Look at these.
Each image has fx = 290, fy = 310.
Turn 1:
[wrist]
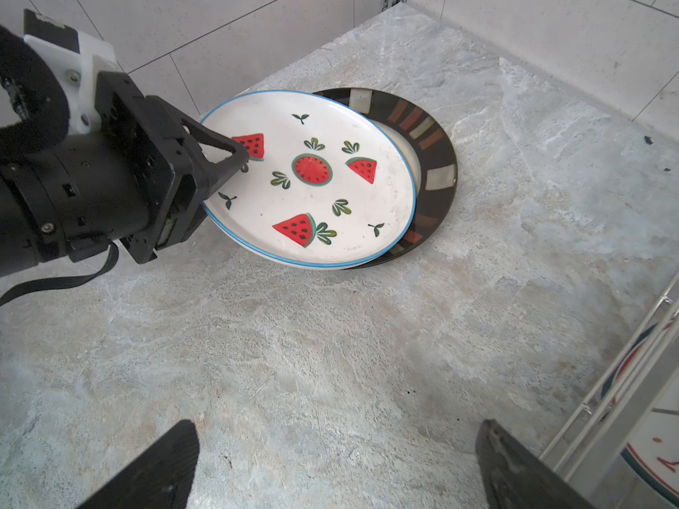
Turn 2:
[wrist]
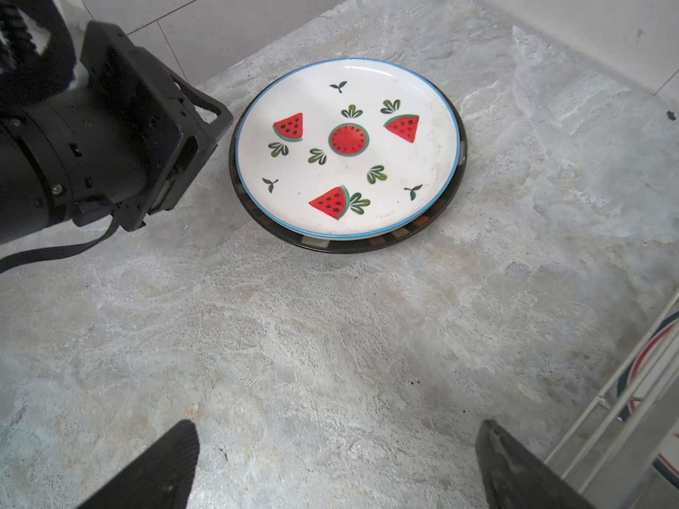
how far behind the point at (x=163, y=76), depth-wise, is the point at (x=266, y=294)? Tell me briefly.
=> My estimate is 3.3 inches.
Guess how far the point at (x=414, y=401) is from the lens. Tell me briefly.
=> It's roughly 8.1 inches from the lens.
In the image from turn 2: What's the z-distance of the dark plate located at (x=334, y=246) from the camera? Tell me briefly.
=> Close to 9.2 inches.
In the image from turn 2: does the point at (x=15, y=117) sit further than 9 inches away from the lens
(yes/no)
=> No
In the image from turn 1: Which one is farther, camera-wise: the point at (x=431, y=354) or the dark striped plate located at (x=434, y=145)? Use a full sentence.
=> The dark striped plate located at (x=434, y=145) is the farther one.
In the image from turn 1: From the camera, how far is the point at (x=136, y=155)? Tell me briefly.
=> Roughly 6.4 inches.
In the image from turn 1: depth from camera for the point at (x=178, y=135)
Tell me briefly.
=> About 6.6 inches.
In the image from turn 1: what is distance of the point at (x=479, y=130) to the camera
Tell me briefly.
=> The point at (x=479, y=130) sits about 13.8 inches away.
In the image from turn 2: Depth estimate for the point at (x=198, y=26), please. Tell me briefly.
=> I'd estimate 15.2 inches.
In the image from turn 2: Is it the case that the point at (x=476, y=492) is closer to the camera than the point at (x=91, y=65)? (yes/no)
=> No
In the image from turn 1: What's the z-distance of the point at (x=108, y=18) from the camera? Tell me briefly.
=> That's 12.9 inches.
